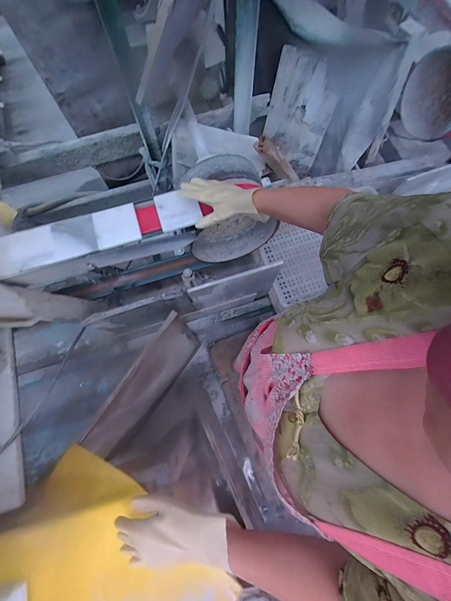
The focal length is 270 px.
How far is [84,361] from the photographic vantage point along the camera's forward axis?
4.253 ft

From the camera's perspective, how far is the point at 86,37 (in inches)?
36.80

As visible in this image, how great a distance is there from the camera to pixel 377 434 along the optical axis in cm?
19.3

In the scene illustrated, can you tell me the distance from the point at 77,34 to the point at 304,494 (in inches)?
55.46

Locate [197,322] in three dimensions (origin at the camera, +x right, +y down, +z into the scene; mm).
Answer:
(-123, 96, 1154)

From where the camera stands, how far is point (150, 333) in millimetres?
1162

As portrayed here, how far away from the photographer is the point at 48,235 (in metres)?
0.623

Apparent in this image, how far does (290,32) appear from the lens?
1097 mm

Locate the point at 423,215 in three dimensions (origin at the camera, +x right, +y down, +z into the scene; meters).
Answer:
(0.151, -0.065, 0.206)

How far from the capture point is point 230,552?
1.074 ft

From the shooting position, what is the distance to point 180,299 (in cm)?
84.9

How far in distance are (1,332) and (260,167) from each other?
995mm

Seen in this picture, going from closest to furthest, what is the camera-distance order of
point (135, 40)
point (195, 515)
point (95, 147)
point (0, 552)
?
1. point (195, 515)
2. point (0, 552)
3. point (135, 40)
4. point (95, 147)

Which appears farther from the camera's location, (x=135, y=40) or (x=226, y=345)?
(x=226, y=345)

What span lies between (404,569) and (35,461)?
1.489m

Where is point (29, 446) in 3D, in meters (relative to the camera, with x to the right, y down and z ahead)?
(-0.886, 0.658, 1.175)

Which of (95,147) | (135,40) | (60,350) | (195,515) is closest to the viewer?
(195,515)

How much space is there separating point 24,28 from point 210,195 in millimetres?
939

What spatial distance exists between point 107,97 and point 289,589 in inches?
63.61

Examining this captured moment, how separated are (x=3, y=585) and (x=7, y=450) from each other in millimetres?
219

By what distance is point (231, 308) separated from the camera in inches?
45.61

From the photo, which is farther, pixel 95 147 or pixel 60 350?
pixel 60 350
